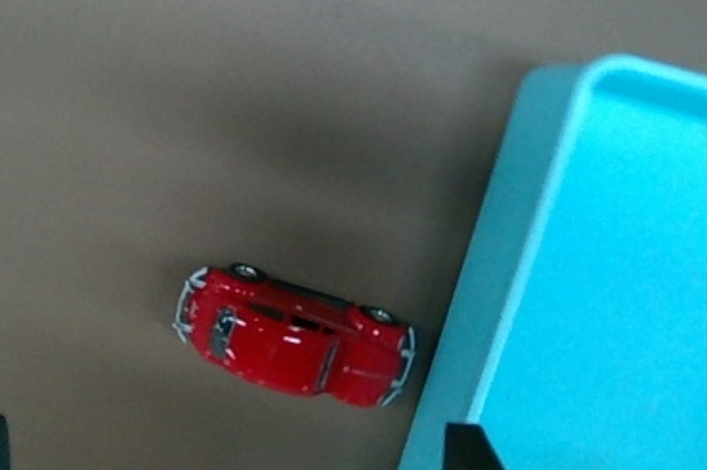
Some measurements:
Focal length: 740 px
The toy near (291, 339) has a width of 5 cm.
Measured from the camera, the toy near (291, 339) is 33 cm away.
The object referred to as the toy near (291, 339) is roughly 11 cm long.
